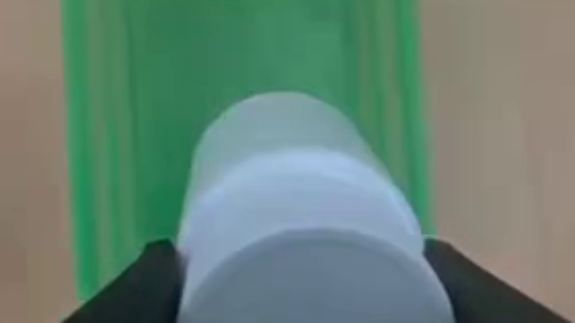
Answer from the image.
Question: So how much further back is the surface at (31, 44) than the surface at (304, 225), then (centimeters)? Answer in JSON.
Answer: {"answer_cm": 17.7}

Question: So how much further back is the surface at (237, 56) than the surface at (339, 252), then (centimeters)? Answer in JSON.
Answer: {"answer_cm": 18.0}

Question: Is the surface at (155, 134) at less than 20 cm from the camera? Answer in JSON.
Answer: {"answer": false}

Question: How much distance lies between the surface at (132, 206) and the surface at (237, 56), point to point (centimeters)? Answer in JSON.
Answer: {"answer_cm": 7.2}

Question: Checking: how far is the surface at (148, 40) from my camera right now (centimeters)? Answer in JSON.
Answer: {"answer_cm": 26.0}

